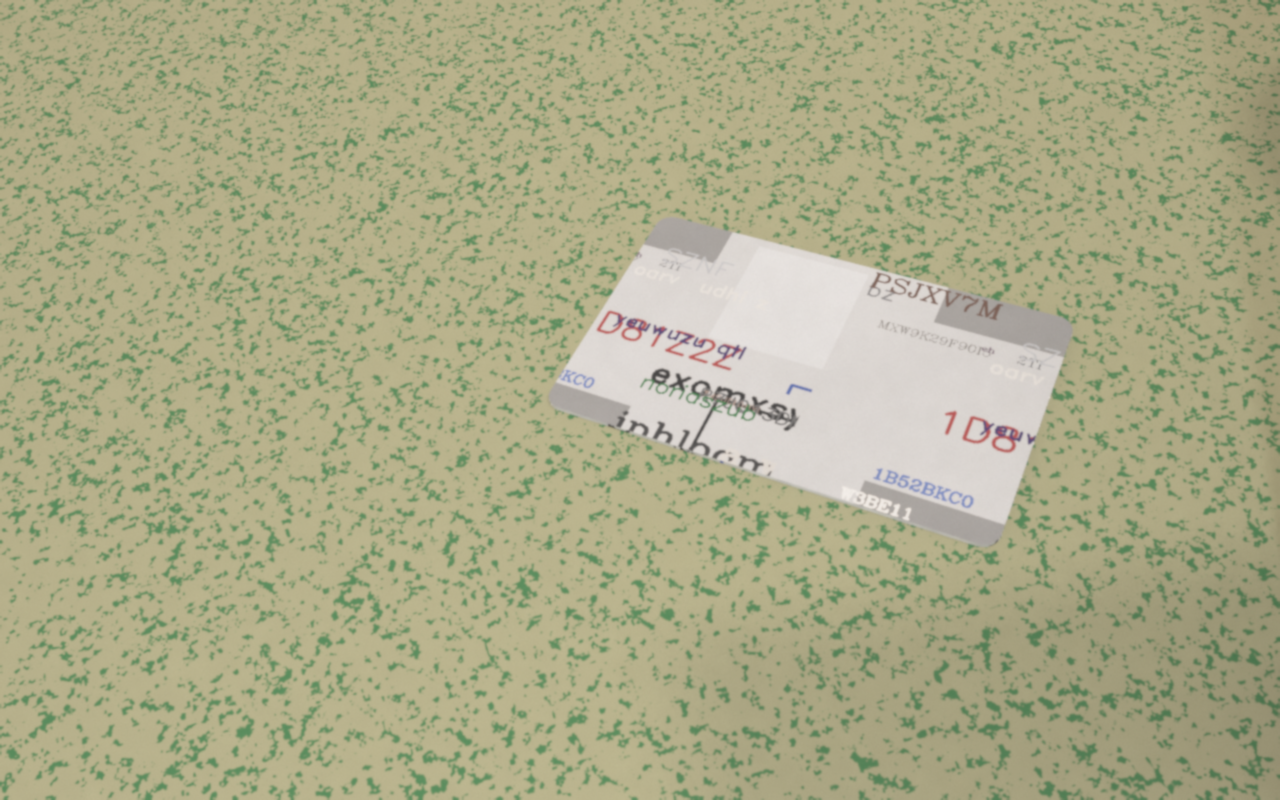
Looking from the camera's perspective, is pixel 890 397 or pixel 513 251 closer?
pixel 890 397

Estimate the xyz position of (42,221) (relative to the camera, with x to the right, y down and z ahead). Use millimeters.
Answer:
(-135, -40, 287)

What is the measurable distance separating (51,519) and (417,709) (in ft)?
0.275

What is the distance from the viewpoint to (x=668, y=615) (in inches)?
8.26

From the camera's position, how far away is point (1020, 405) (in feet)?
0.748

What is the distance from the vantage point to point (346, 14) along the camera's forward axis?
0.326 metres

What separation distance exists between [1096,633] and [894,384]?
0.058 metres

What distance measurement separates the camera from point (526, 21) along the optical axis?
316 mm

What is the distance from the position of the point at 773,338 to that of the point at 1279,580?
0.096 metres

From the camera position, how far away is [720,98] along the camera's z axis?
0.954 feet

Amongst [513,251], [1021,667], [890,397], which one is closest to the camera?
[1021,667]

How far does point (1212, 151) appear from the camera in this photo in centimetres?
26.4

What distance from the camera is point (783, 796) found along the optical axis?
0.189m

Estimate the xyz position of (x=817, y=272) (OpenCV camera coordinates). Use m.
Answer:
(0.035, -0.025, 0.253)

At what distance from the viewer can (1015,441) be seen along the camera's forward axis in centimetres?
22.3

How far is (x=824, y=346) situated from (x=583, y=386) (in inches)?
1.82

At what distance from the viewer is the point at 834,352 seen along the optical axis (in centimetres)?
24.0

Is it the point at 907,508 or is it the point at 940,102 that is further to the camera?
the point at 940,102

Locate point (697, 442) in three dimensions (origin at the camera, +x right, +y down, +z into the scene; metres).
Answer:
(0.010, 0.008, 0.230)

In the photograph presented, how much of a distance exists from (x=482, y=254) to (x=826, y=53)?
0.097 meters

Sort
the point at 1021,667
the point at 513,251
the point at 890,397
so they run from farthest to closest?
1. the point at 513,251
2. the point at 890,397
3. the point at 1021,667

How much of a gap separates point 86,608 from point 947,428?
155mm

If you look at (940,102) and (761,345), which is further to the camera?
(940,102)
